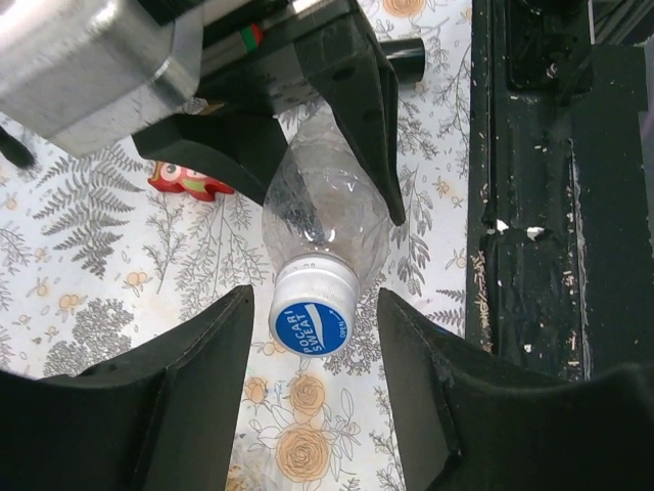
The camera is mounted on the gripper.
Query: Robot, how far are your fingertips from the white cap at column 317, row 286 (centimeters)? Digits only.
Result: 1.5
